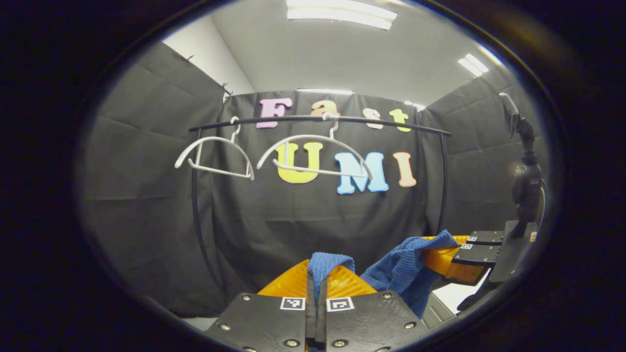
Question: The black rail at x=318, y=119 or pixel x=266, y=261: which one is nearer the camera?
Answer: the black rail at x=318, y=119

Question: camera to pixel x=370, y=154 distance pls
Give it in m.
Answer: 0.997 m

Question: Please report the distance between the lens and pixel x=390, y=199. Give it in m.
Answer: 0.909 m

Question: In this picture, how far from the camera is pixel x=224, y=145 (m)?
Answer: 1.047 m

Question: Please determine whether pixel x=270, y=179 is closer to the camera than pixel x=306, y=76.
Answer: yes

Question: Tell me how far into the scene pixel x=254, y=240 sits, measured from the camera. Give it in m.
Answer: 0.892 m

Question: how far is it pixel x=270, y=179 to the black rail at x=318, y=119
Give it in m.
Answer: 0.653 m

